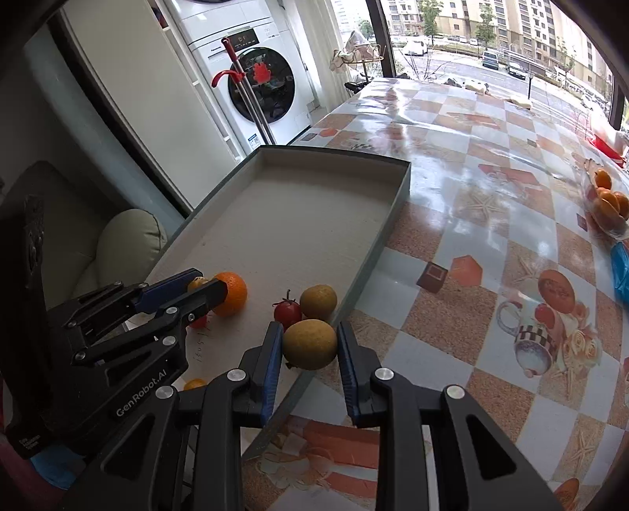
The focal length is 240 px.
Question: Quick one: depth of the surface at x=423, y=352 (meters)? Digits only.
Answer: 0.15

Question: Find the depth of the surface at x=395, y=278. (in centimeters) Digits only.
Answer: 19

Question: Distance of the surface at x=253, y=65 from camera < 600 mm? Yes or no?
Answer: no

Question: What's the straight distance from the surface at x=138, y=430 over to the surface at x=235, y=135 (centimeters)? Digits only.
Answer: 136

